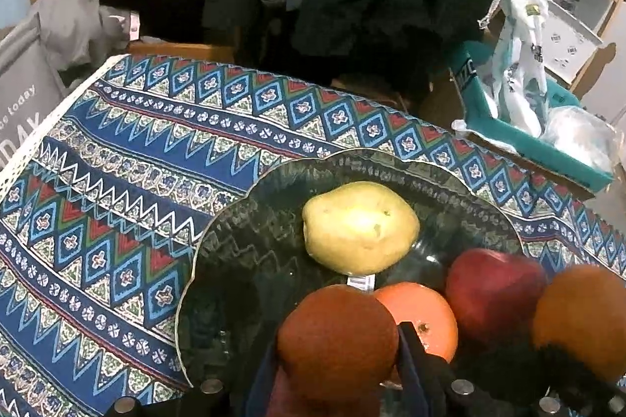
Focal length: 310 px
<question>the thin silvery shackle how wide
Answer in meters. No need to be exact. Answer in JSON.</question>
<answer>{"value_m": null}</answer>
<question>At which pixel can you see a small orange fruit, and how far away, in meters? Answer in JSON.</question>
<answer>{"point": [425, 317], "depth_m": 0.16}</answer>
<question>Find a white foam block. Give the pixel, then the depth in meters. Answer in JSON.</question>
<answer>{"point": null, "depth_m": null}</answer>
